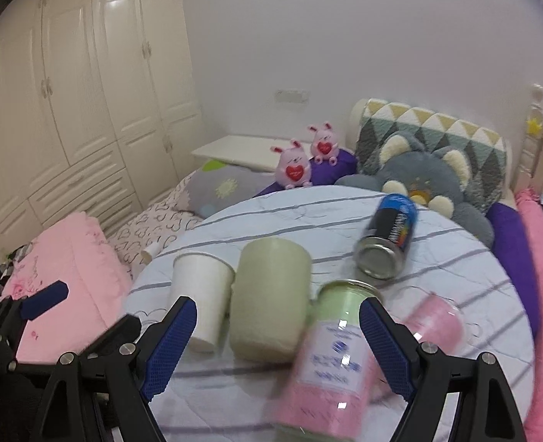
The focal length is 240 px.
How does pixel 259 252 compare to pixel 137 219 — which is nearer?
pixel 259 252

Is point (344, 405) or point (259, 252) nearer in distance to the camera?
point (344, 405)

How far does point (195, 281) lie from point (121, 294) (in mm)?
558

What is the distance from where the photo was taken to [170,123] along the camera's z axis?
1685 mm

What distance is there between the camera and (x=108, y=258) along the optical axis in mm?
728

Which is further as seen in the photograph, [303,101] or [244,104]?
[244,104]

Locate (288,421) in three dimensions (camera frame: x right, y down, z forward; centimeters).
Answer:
(1.0, 12.8, 11.3)

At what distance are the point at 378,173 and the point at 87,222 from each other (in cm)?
133.7

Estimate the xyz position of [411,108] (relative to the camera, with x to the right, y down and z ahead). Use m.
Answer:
(0.608, -0.509, 0.827)

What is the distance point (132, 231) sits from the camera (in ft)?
3.972

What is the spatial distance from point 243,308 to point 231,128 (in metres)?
1.774

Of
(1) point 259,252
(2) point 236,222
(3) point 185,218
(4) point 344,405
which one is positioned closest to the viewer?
(4) point 344,405

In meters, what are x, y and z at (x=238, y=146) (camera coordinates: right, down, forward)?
(-0.218, -0.497, 1.520)

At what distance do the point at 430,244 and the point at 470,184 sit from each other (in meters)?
0.605

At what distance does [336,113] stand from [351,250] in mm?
1086

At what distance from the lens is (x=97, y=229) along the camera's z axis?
37.25 inches

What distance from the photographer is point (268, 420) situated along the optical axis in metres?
0.151

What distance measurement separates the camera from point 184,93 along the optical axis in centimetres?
166.8

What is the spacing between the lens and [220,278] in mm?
234

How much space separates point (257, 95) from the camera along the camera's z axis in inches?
56.12

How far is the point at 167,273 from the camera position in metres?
0.310

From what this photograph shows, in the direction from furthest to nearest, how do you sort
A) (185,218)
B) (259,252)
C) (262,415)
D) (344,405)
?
1. (185,218)
2. (259,252)
3. (262,415)
4. (344,405)

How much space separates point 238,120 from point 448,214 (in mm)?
1508
